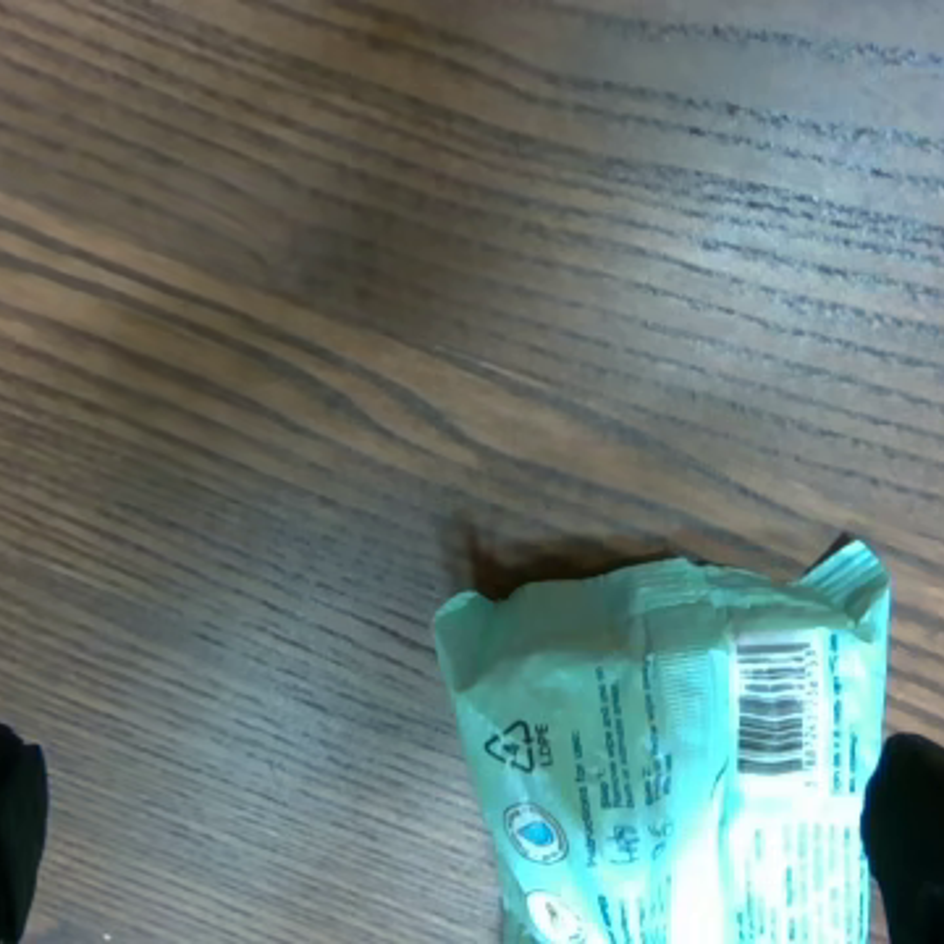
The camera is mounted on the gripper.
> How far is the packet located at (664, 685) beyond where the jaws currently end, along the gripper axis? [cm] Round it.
~5 cm.
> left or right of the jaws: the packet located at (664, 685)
Right.
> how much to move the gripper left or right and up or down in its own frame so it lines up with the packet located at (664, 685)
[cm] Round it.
Right by 4 cm / down by 3 cm.
